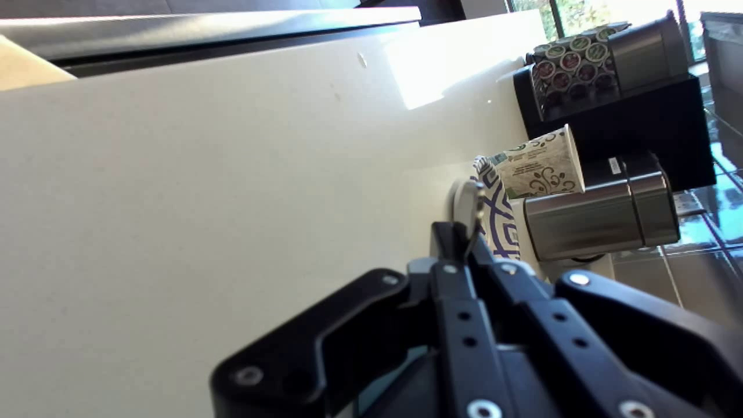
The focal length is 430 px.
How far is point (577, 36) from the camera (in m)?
1.120
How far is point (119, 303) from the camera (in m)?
0.142
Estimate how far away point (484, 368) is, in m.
0.078
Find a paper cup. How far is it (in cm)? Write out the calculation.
Position in the image: (537, 167)
Opposite edges: (528, 141), (550, 194)
Span in pixels = √((550 − 528)² + (194 − 141)²) = 57 px
Real span ≈ 7.0 cm
Depth = focal length × real span ÷ span in pixels = 430 × 7.0 ÷ 57 = 52.8 cm
